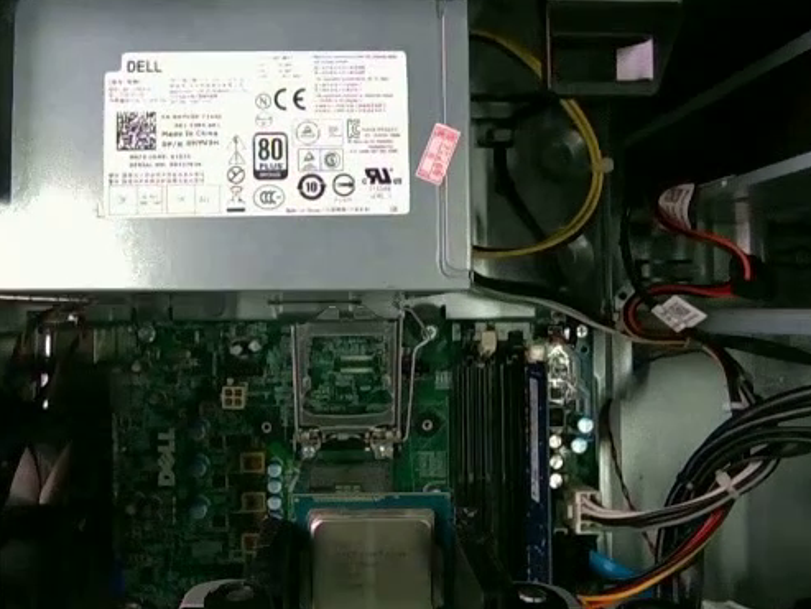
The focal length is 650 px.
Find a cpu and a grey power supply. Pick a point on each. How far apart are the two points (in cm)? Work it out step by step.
Cpu: at (374, 578), depth ≈ 14.9 cm
Grey power supply: at (204, 134), depth ≈ 16.6 cm
Offset across the image ≈ 11.4 cm
Depth offset = 16.6 - 14.9 = 1.7 cm
Distance = √(offset across the image² + depth offset²) = √(11.4² + 1.7²) = 11.5 cm
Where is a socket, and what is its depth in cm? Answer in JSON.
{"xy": [349, 372], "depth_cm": 30.6}
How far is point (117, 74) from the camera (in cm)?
16.5
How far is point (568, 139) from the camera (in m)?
0.324
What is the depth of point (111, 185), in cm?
16.4
